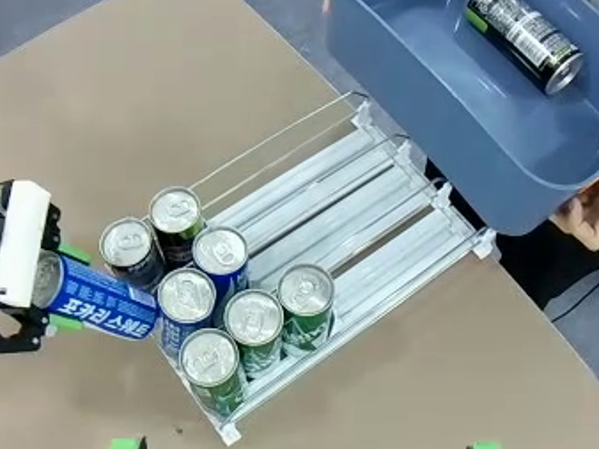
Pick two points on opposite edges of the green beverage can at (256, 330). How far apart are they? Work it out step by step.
Physical size: about 4.5 cm
Endpoints: (235, 340), (282, 320)
Apparent size = sqrt((282 - 235)^2 + (340 - 320)^2) = 51 px
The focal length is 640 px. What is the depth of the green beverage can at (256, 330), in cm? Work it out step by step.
Distance = focal length * physical size / apparent size = 640 * 4.5 / 51 = 56.5 cm
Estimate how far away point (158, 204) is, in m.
0.62
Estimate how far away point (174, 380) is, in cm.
67.7
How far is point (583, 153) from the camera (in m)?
0.53
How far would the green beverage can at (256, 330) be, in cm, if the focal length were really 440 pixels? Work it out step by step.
Distance = focal length * physical size / apparent size = 440 * 4.5 / 51 = 38.8 cm
